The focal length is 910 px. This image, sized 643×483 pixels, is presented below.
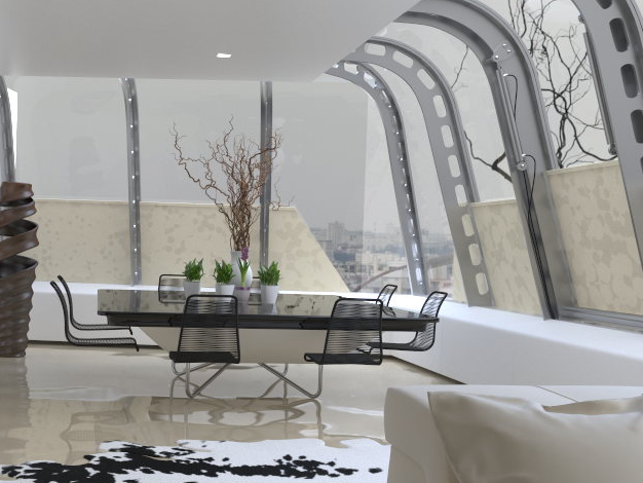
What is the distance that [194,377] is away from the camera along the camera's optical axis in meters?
8.40

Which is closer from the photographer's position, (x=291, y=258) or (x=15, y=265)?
(x=15, y=265)

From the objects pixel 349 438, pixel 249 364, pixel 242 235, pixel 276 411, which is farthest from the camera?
pixel 249 364

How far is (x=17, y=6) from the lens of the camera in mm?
6485

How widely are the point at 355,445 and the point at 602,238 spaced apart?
2.54m

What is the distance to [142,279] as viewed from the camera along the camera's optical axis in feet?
36.0

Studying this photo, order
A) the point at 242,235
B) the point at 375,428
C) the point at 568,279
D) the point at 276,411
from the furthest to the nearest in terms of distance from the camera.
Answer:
the point at 242,235, the point at 568,279, the point at 276,411, the point at 375,428

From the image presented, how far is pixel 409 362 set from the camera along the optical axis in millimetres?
10309

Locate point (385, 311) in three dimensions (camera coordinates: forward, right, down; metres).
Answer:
(7.22, 0.50, 0.56)

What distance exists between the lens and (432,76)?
29.3 ft

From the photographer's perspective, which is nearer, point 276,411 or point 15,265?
point 276,411

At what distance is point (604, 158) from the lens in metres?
6.70

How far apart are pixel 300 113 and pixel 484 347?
379cm

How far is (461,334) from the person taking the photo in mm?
8515

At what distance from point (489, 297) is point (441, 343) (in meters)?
0.66

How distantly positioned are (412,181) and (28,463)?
659 cm

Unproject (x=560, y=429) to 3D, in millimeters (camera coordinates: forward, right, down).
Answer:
(1933, 500, 394)

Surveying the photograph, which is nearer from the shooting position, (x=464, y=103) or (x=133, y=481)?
(x=133, y=481)

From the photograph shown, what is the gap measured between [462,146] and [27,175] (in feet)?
17.0

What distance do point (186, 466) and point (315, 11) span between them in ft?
10.8

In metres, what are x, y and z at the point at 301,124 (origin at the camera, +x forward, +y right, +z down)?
(10.51, -0.23, -1.34)

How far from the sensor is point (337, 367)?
9587mm

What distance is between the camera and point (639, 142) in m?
6.09
